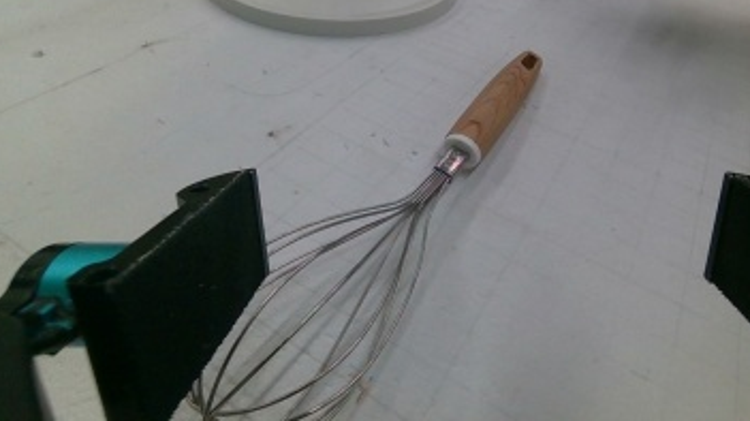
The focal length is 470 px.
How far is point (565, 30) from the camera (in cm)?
36.9
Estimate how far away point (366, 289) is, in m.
0.183
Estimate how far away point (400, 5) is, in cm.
34.2
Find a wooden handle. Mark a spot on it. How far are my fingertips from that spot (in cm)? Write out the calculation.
Where the fingertips would meet: at (479, 195), depth ≈ 11.4 cm
Wooden handle: at (498, 107), depth ≈ 24.8 cm
Forward = object depth − fingertip depth = 24.8 − 11.4 = 13.4 cm
Right of the fingertips ≈ 2.2 cm
Down from the fingertips ≈ -3.8 cm
Straight-line distance = √(forward² + right² + down²) = √(13.4² + 2.2² + (-3.8)²) = 14.1 cm
